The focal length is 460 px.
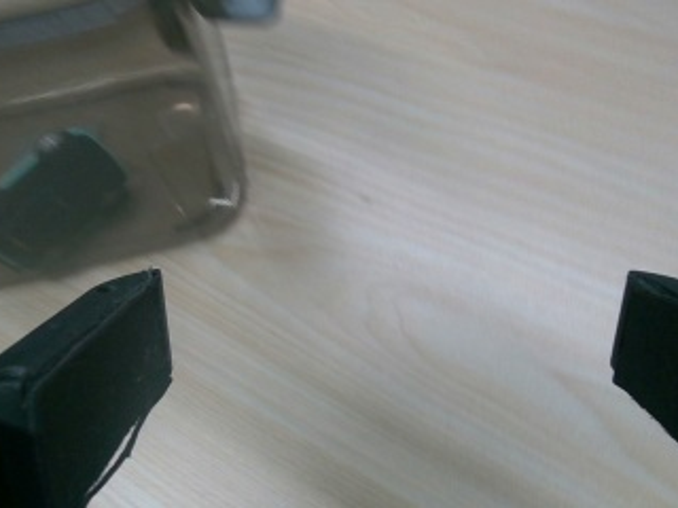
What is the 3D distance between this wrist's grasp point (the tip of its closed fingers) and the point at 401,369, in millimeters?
88

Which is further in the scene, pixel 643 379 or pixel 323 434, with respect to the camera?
pixel 323 434

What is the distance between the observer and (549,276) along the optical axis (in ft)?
0.663

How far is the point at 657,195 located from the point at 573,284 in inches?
2.65

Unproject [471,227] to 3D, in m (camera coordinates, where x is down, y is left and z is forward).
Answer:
(-0.013, -0.063, 0.216)

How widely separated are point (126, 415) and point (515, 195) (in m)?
0.199

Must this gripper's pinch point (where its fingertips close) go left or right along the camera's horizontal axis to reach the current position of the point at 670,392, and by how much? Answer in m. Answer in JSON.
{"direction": "right", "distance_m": 0.042}

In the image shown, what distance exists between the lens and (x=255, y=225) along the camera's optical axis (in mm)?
226

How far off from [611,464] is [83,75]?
0.341m

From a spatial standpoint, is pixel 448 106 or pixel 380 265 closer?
pixel 380 265

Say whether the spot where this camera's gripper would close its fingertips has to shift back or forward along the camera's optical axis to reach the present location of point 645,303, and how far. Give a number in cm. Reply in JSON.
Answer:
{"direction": "back", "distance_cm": 3.6}

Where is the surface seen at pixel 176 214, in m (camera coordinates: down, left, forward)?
(-0.020, 0.081, 0.232)

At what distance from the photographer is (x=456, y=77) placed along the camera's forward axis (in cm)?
26.1

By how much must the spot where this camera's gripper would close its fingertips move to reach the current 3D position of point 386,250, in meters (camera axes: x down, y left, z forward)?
(-0.008, -0.011, 0.102)

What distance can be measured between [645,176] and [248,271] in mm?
198

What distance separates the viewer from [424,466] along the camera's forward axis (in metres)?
0.172

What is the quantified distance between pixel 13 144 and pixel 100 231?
0.291 ft

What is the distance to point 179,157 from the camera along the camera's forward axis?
0.817 ft

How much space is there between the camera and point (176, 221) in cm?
23.1

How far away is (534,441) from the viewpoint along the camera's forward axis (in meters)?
0.173

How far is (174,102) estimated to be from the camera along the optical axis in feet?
0.882

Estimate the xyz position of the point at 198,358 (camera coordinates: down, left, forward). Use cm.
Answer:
(4.5, 6.0, 19.8)

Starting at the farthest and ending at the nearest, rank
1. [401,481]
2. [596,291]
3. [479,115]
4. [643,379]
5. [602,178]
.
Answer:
[479,115], [602,178], [596,291], [401,481], [643,379]

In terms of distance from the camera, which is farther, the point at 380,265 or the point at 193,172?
the point at 193,172

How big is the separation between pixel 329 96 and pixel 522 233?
0.429ft

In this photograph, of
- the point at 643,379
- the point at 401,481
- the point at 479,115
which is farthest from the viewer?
the point at 479,115

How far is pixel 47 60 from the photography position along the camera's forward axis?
295mm
